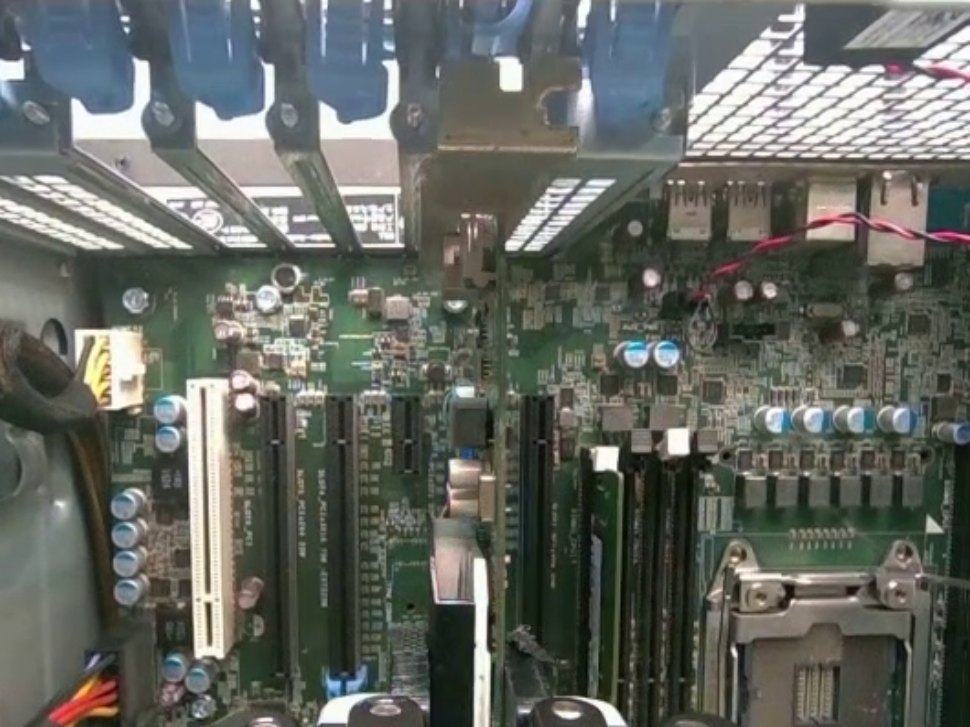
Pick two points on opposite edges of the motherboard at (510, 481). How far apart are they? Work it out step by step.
Physical size: about 27.4 cm
Edges: (111, 455), (951, 510)
Apparent size = sqrt((951 - 111)^2 + (510 - 455)^2) = 842 px
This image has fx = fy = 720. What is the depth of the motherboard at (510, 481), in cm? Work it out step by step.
Distance = focal length * physical size / apparent size = 720 * 27.4 / 842 = 23.4 cm
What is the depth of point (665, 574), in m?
0.232
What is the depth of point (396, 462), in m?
0.228
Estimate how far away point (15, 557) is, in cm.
19.0
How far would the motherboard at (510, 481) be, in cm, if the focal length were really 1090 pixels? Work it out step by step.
Distance = focal length * physical size / apparent size = 1090 * 27.4 / 842 = 35.5 cm
